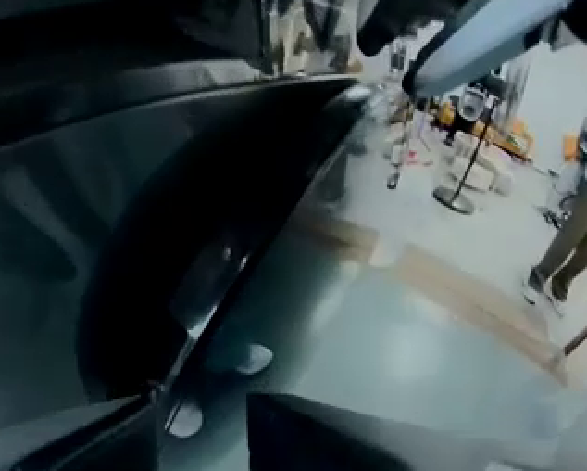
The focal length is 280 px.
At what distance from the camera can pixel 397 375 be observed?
81.4 cm

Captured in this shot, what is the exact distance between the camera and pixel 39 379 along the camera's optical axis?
0.092m

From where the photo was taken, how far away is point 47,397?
10.0cm

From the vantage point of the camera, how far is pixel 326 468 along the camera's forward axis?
0.213 ft

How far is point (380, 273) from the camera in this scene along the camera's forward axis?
3.918 ft

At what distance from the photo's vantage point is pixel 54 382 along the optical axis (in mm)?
102

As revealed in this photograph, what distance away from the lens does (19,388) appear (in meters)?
0.082

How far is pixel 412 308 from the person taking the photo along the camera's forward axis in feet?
3.527

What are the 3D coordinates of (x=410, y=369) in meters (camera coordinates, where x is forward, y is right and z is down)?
(0.842, 0.382, 0.403)

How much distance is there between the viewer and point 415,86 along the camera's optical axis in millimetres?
144

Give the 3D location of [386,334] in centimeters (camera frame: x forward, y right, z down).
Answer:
(93.6, 32.1, 32.2)
